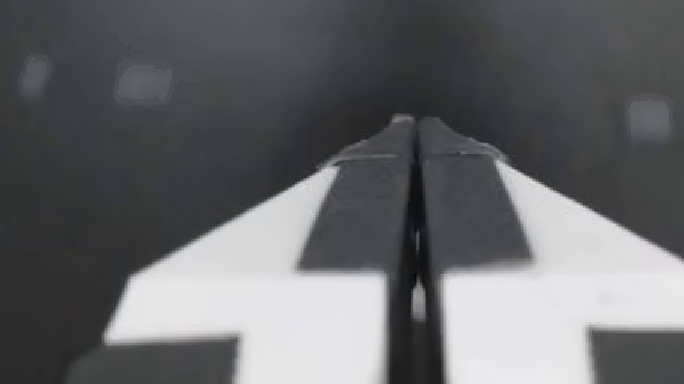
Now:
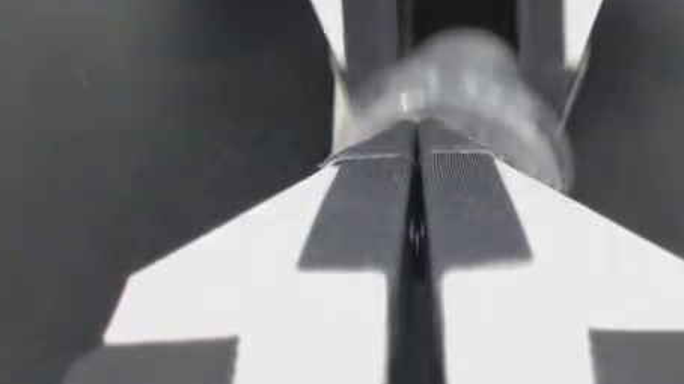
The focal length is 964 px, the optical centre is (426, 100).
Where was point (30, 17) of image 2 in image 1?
[204, 209]
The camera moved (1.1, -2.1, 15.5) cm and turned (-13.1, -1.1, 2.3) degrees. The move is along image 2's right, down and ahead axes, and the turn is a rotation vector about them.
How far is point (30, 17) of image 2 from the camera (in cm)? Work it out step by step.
Same point in image 1: (204, 209)
Lens distortion: small
Corrected for the turn = (204, 209) rotated by (13.1, 1.1, -2.3) degrees = (224, -4)
Parallax in x = 224 - 30 = 194 px
Pixels from centre = 224 - 426 = -202 px
Depth = (focal length * move right - pixels from centre * move ahead) / parallax = (964 * 1.1 - (-202) * 15.5) / 194 = (1060.4 - (-3131)) / 194 = 4191.4 / 194 = 21.6 cm
